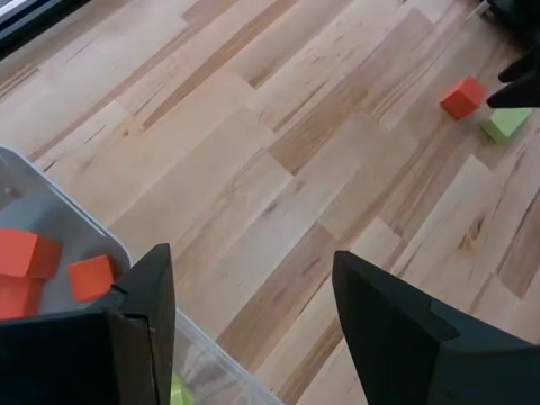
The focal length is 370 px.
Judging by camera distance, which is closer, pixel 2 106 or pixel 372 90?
pixel 2 106

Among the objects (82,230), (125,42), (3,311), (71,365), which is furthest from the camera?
(125,42)

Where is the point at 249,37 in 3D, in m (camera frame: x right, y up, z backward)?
(-0.023, 0.181, -0.400)

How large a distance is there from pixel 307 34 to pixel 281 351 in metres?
0.34

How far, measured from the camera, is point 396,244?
37.8 cm

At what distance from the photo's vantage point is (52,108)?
1.068 feet

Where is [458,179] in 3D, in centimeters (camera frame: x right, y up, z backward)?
(21.1, 2.6, -42.0)

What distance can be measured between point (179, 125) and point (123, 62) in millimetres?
87

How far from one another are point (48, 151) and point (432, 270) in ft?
1.27

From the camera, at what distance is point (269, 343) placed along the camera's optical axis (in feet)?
1.05

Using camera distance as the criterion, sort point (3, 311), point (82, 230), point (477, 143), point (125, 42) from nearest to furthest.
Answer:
point (3, 311) → point (82, 230) → point (125, 42) → point (477, 143)

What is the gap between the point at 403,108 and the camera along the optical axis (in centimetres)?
42.7

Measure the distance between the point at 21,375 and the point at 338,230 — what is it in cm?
34.2

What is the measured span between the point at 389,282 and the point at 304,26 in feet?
1.33

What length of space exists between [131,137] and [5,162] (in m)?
0.11

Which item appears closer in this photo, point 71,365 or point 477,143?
point 71,365

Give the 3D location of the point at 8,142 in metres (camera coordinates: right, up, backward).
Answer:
(-0.232, 0.054, -0.308)

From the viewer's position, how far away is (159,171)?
1.103 ft

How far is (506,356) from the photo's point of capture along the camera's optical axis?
45 millimetres

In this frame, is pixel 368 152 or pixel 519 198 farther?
pixel 519 198

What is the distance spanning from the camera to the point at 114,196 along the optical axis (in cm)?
32.0

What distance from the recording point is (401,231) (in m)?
0.38

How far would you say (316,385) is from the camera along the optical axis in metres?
0.32
